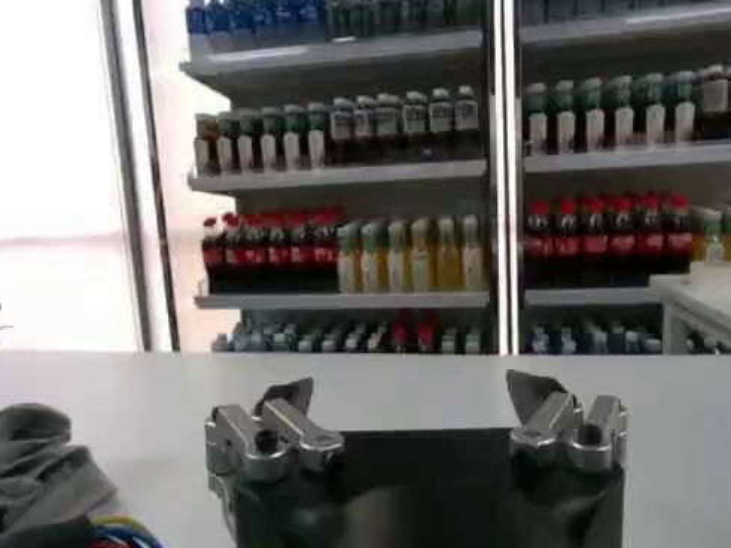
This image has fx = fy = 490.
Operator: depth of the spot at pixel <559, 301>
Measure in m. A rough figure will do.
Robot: around 1.3 m
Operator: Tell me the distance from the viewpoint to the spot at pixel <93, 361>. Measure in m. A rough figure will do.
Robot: around 0.7 m
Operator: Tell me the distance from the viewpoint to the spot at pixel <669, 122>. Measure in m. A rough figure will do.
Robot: around 1.2 m
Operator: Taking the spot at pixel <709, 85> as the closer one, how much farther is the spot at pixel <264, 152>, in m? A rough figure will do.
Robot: around 0.3 m
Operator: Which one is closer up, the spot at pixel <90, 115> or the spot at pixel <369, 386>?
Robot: the spot at pixel <369, 386>
